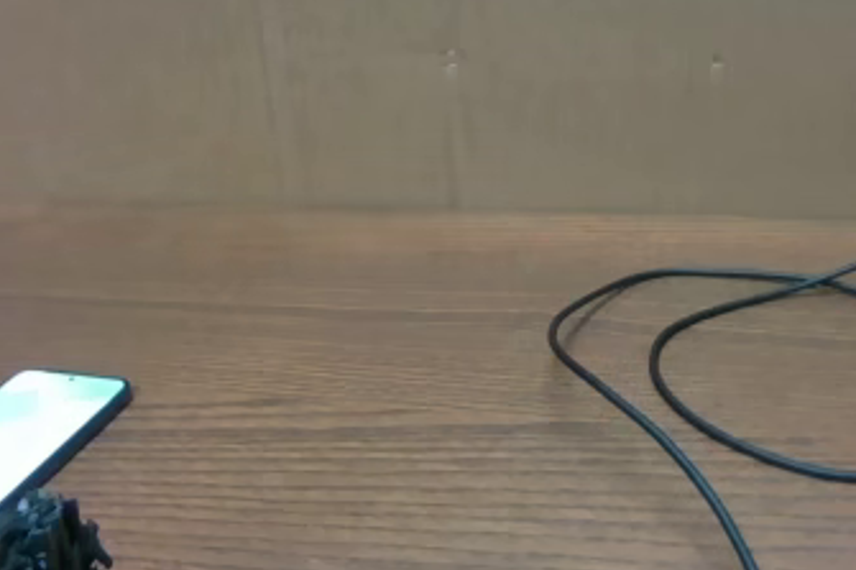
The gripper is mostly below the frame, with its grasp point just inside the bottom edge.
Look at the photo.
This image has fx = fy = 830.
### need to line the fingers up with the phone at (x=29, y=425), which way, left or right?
Left, that's it.

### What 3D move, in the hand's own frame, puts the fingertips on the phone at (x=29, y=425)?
It's 24.0 centimeters to the left, 18.7 centimeters down and 26.5 centimeters forward in the gripper's frame.

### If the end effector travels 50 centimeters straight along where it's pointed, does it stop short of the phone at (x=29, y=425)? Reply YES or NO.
NO

